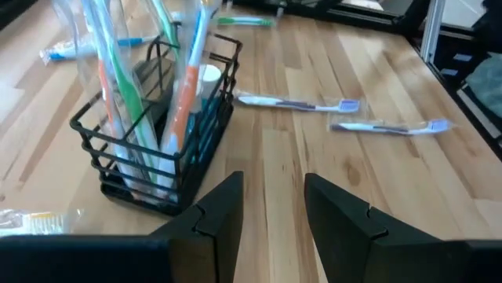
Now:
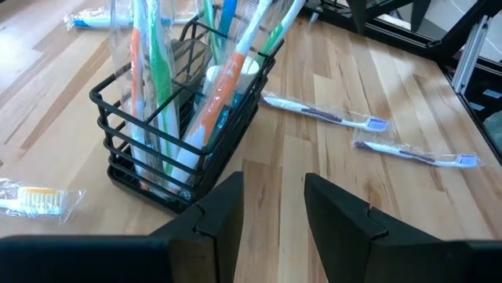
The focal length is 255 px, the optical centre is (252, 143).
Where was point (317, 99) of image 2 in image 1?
[290, 90]
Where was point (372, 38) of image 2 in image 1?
[339, 23]
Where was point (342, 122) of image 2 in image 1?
[316, 108]
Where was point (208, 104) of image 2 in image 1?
[174, 114]
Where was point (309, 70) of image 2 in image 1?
[280, 64]
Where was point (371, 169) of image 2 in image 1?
[348, 148]
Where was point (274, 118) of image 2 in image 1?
[251, 115]
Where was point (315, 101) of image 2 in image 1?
[289, 92]
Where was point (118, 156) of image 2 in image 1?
[107, 174]
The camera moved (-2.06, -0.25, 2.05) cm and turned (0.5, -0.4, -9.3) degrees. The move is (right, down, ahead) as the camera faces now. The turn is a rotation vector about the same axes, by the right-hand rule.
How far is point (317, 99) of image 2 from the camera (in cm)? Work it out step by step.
In image 1: (290, 90)
Lens distortion: small
Corrected for the turn = (290, 90) rotated by (-0.5, 0.4, 9.3) degrees = (300, 99)
Parallax in x = 300 - 317 = -17 px
Pixels from centre = 300 - 252 = 48 px
Depth = (focal length * move right - pixels from centre * move ahead) / parallax = (255 * (-2.06) - 48 * 2.05) / (-17) = (-525.3 - 98.4) / (-17) = -623.7 / (-17) = 36.7 cm
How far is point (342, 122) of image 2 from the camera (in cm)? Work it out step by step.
In image 1: (316, 108)
Lens distortion: small
Corrected for the turn = (316, 108) rotated by (-0.5, 0.4, 9.3) degrees = (322, 121)
Parallax in x = 322 - 342 = -20 px
Pixels from centre = 322 - 252 = 70 px
Depth = (focal length * move right - pixels from centre * move ahead) / parallax = (255 * (-2.06) - 70 * 2.05) / (-20) = (-525.3 - 143.5) / (-20) = -668.8 / (-20) = 33.4 cm
